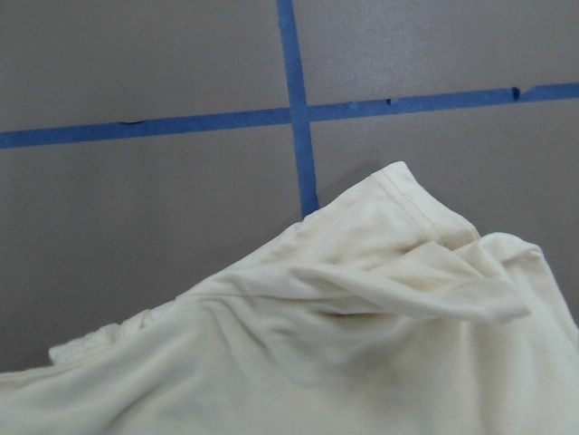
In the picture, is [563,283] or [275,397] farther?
[563,283]

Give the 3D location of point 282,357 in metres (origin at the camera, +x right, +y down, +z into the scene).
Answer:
(-0.004, 0.066, 0.195)

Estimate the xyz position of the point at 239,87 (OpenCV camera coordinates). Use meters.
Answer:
(-0.030, -0.075, 0.243)

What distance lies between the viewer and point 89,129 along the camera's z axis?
0.236 metres

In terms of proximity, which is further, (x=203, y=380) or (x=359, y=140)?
(x=359, y=140)

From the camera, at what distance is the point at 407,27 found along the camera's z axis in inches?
10.01

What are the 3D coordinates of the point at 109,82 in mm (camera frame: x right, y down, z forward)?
(-105, -77, 243)

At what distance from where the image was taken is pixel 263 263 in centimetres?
20.5

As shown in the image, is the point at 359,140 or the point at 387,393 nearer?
the point at 387,393

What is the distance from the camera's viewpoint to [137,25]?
0.827ft

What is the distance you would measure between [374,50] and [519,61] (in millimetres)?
87

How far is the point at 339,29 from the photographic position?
0.253 metres

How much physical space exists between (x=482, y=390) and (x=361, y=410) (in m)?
0.055

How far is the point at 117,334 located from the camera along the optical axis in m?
0.197

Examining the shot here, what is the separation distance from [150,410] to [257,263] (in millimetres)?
80

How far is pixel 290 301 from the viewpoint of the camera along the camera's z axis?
0.644ft

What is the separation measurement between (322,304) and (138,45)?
7.29 inches

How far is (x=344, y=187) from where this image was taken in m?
0.229

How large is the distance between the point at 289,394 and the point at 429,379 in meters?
0.065

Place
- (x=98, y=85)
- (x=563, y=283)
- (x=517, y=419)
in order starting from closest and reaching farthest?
(x=517, y=419) → (x=563, y=283) → (x=98, y=85)

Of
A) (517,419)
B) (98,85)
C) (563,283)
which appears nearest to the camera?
(517,419)

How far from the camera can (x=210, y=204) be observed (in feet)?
0.742

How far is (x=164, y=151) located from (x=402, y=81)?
14.3 centimetres
